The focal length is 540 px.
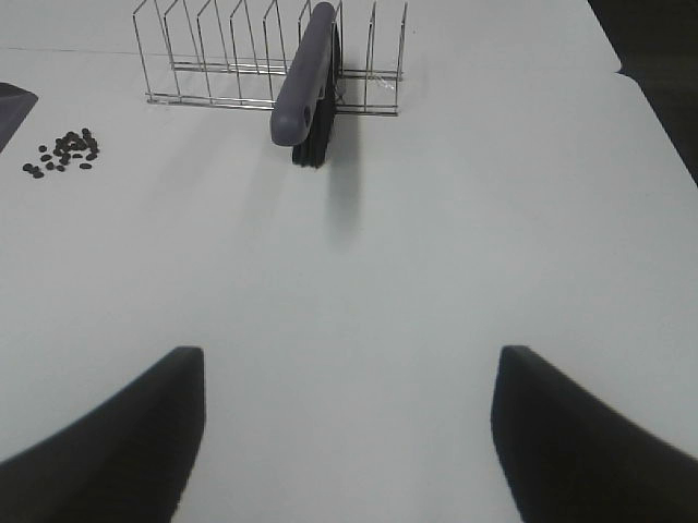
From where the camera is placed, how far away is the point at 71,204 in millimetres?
530

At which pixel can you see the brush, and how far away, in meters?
(308,71), 0.466 meters

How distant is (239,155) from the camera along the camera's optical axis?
585mm

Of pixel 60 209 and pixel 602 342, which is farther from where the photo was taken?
pixel 60 209

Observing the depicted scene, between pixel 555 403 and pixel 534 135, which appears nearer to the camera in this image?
pixel 555 403

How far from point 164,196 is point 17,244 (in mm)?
132

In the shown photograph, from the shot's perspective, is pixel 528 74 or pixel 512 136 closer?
pixel 512 136

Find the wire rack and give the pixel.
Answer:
[263,65]

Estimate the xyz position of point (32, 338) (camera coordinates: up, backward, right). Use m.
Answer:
(-0.074, -0.425, -0.244)

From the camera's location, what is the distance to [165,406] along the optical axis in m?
0.095

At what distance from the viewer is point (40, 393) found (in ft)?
1.291

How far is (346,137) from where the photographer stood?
1.999ft

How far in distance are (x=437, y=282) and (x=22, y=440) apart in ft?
1.069

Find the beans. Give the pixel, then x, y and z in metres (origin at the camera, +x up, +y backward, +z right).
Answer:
(65, 150), at (0.097, -0.586, -0.301)

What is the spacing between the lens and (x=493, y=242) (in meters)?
0.498

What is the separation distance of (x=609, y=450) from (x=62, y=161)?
1.993ft

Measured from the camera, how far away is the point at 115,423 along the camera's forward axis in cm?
8.4

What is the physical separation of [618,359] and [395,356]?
169mm

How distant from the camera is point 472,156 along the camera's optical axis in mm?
586

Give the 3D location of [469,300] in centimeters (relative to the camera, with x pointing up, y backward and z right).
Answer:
(-4.8, -45.4, 10.0)
